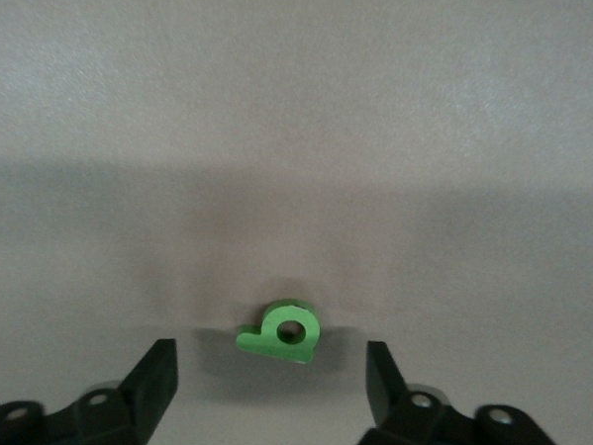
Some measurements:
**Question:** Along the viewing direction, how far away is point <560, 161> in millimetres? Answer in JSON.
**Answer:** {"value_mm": 151}

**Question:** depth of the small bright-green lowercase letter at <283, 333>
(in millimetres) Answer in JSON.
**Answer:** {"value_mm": 161}

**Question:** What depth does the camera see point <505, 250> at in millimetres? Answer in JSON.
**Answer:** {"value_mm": 158}

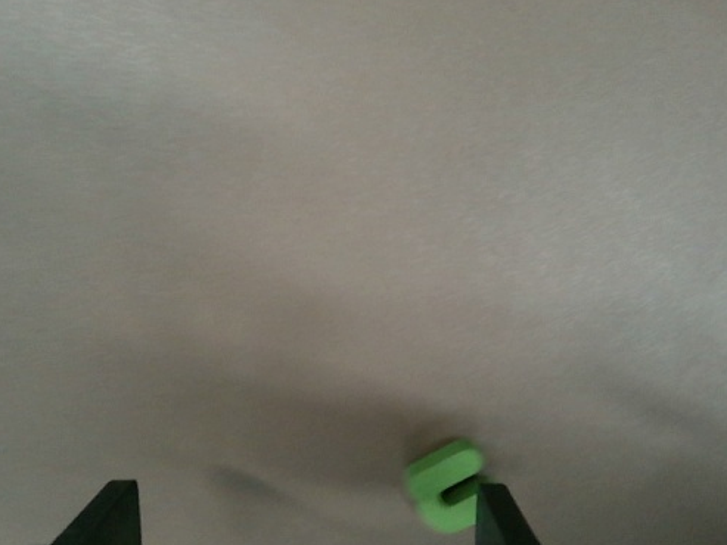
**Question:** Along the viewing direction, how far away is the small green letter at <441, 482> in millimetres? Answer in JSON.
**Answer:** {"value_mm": 166}

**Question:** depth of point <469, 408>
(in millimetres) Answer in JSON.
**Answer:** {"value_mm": 173}

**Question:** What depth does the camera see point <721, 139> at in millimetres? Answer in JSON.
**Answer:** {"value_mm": 166}

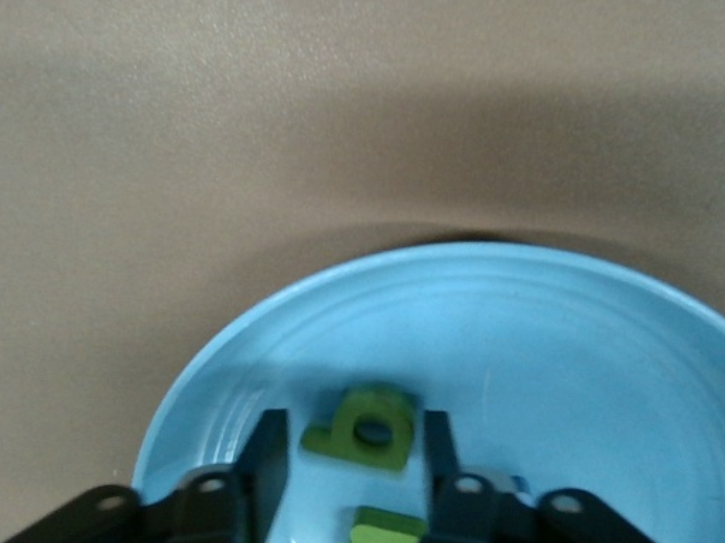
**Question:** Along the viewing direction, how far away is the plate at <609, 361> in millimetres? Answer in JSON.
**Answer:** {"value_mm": 154}

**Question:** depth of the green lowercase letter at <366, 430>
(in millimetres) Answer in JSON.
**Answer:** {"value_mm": 162}

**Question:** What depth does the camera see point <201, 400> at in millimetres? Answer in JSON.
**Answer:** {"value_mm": 161}

